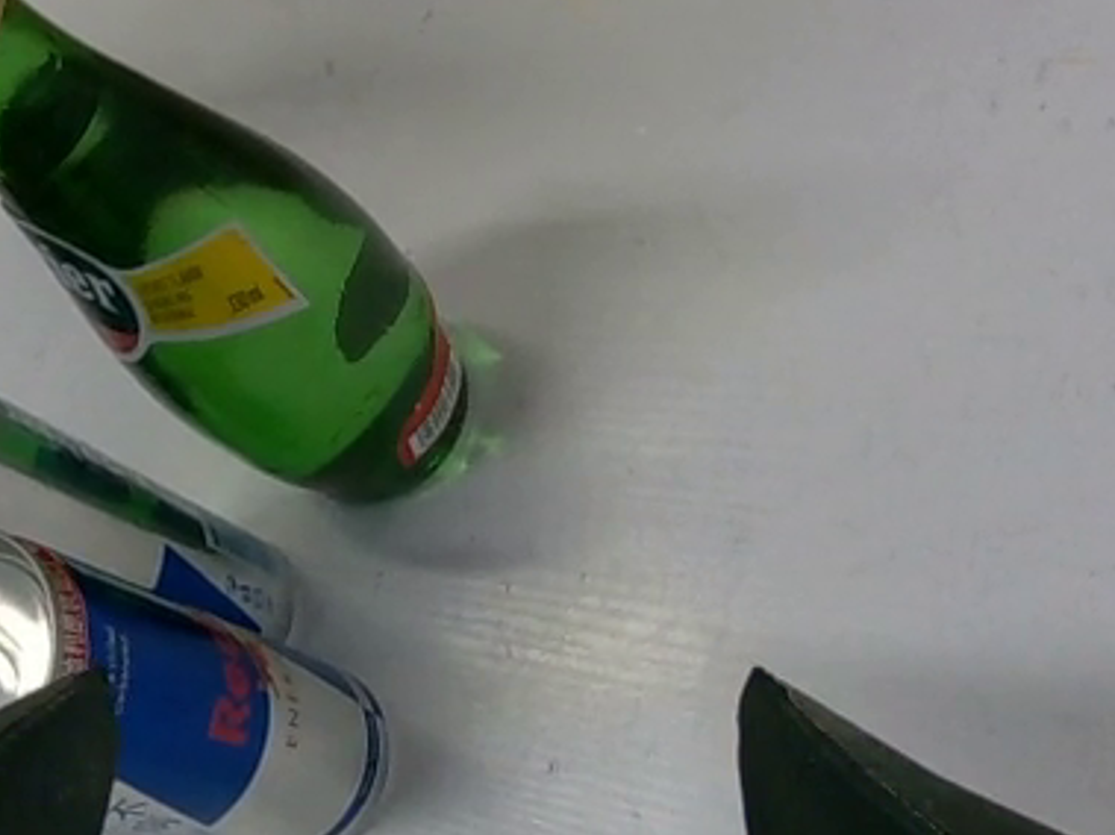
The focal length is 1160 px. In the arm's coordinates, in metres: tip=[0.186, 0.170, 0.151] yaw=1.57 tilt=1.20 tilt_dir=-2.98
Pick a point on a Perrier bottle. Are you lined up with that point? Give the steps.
Perrier bottle: at (213, 260)
Going straight down, the gripper lands at: (688, 800)
Offset right in the picture: about -0.062 m
Offset up in the picture: about 0.098 m
Picture right, in the arm's axes = (cos(yaw), sin(yaw)) = (cos(1.57), sin(1.57)) = (0.001, 1.000)
Picture up, in the arm's axes = (-sin(yaw), cos(yaw)) = (-1.000, 0.001)
Move = offset right * picture right + offset up * picture up = -0.062 * (0.001, 1.000) + 0.098 * (-1.000, 0.001) = (-0.098, -0.062) m
New position = tip + move = (0.186, 0.170) + (-0.098, -0.062) = (0.088, 0.108) m
Length of the move = sqrt((-0.098)^2 + (-0.062)^2) = 0.116 m
Lined up (within 0.02 m)? 0.116 >= 0.02, so no
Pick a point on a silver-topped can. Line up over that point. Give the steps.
Silver-topped can: at (251, 745)
Going straight down, the gripper lands at: (688, 800)
Offset right in the picture: about -0.077 m
Offset up in the picture: about 0.009 m
Picture right, in the arm's axes = (cos(yaw), sin(yaw)) = (cos(1.57), sin(1.57)) = (0.001, 1.000)
Picture up, in the arm's axes = (-sin(yaw), cos(yaw)) = (-1.000, 0.001)
Move = offset right * picture right + offset up * picture up = -0.077 * (0.001, 1.000) + 0.009 * (-1.000, 0.001) = (-0.009, -0.077) m
New position = tip + move = (0.186, 0.170) + (-0.009, -0.077) = (0.177, 0.093) m
Length of the move = sqrt((-0.009)^2 + (-0.077)^2) = 0.078 m
Lined up before the move (within 0.02 m)? 0.078 >= 0.02, so no
